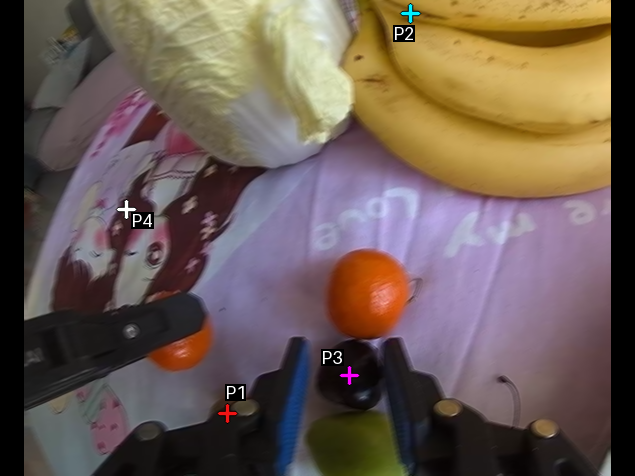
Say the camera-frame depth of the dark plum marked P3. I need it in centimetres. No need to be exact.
12cm
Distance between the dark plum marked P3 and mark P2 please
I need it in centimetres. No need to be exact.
15cm
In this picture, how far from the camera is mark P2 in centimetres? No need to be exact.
10cm
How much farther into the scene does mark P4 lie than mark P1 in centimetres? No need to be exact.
20cm
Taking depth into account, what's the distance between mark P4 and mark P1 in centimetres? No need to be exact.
27cm
